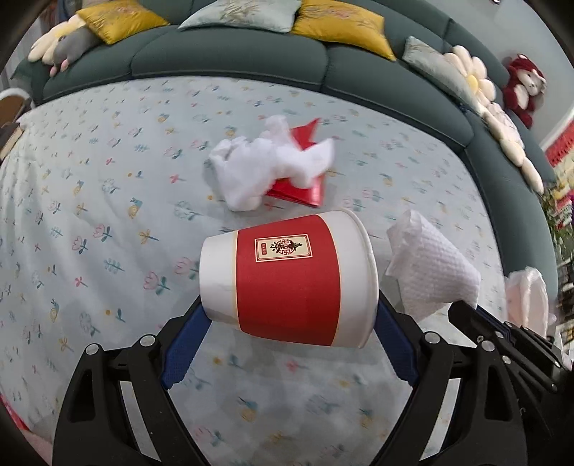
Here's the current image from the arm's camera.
Q1. I'd like to know how much farther the point at (251, 89) is than the point at (263, 339) from where the camera is. Report lengths in cm. Digits only.
A1. 13.1

Q2. Find the difference in distance from the camera, the point at (311, 80) versus the point at (376, 399). Report lengths in cm. Digits only.
A2. 44.2

Q3. Depth of the point at (403, 155) from the viewer in cm? Digits only.
A3. 27.9

Q4. What distance is the point at (158, 197) from the camera at in cm? Digits only.
A4. 17.6

Q5. What distance is the point at (418, 342) from the camera at in cm? Digits only.
A5. 6.6

